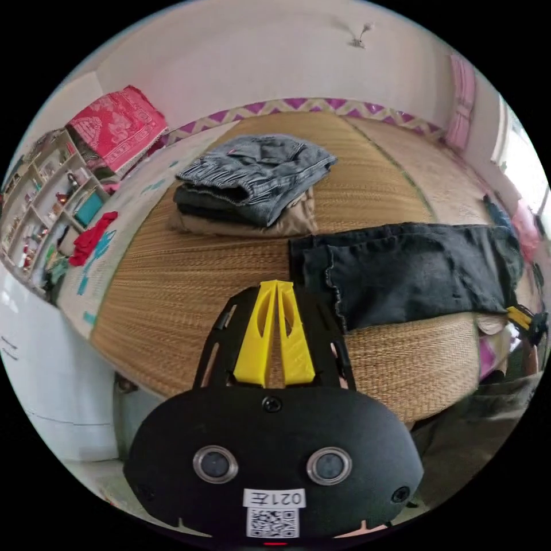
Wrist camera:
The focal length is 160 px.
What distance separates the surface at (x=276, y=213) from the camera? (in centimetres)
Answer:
43.3 centimetres
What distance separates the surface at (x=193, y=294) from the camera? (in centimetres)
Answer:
45.9 centimetres
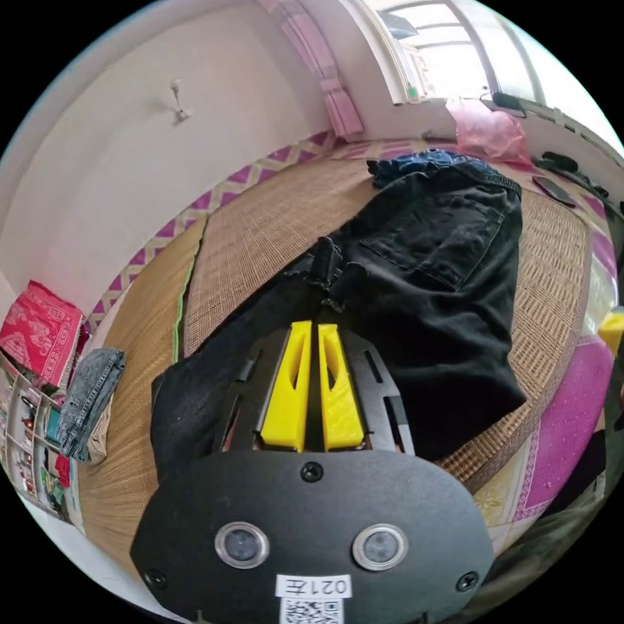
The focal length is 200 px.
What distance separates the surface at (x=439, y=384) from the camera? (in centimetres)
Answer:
20.1 centimetres
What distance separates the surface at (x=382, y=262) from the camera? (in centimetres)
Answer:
39.3 centimetres
